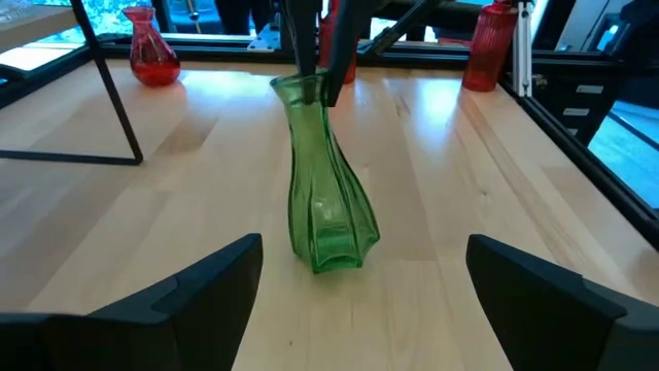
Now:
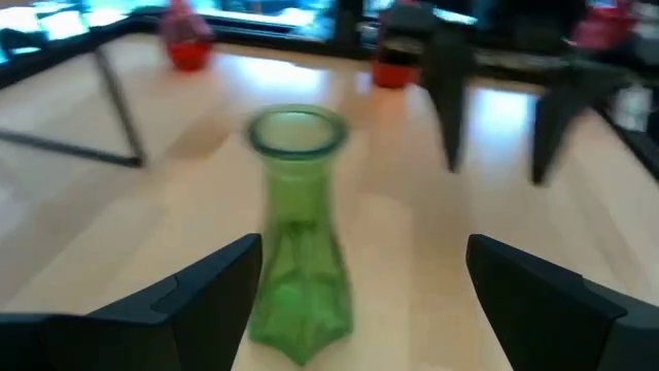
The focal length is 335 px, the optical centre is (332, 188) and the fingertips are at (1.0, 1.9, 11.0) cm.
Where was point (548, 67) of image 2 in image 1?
[459, 56]
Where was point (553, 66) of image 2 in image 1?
[462, 55]
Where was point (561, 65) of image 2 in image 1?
[468, 53]
